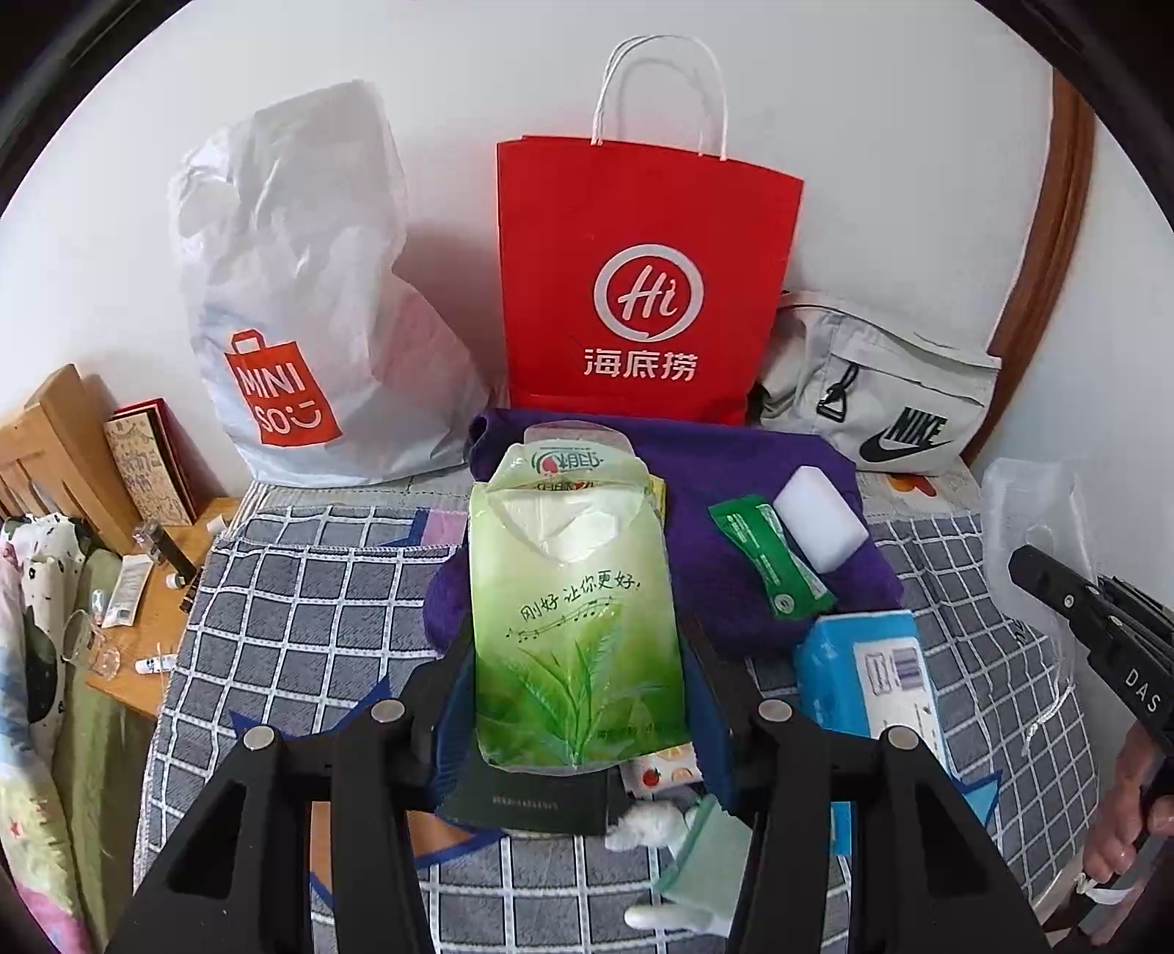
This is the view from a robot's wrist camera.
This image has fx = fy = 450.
Operator: Jaw opening for the green tissue pack at (569, 568)? (in cm) Answer in a sentence.
Robot: It's about 4.9 cm across.
Operator: what is distance between the green tissue pack at (569, 568) and the grey Nike bag at (894, 398)
(in cm) Tell me briefly.
Robot: Around 43.5 cm, point to point.
